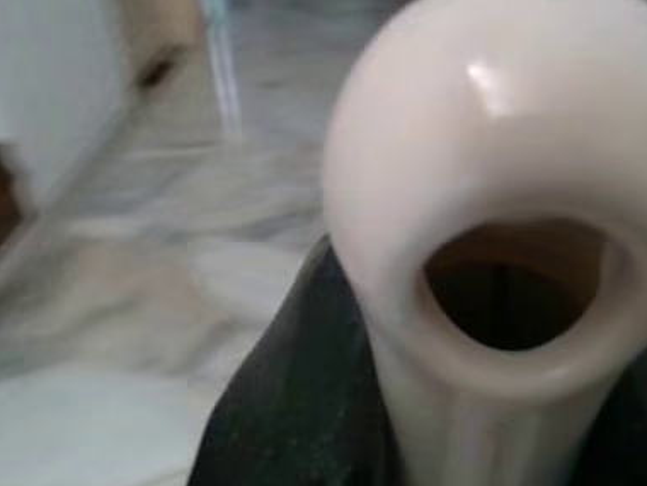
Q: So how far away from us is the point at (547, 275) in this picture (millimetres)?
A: 59 mm.
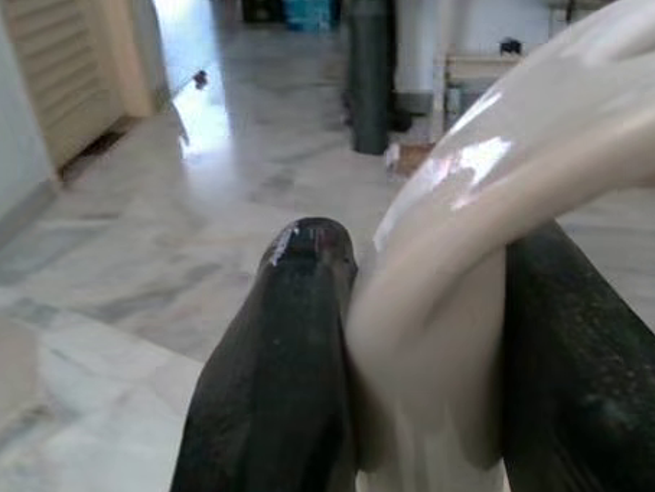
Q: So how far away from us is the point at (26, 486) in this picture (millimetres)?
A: 949 mm.
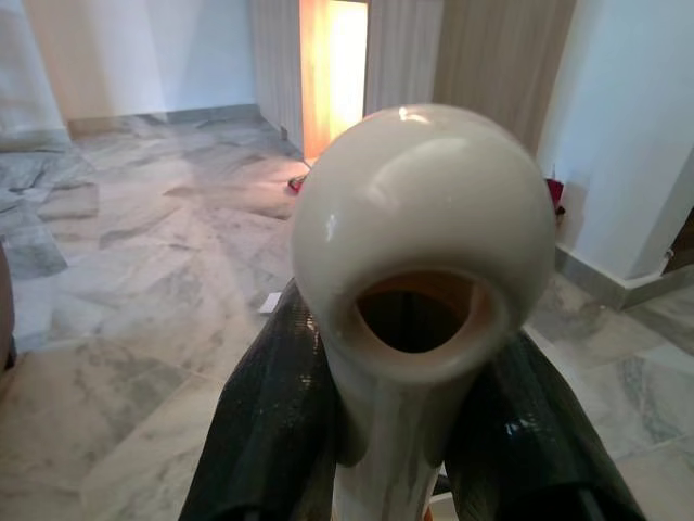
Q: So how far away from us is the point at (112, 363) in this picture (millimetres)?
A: 1045 mm.
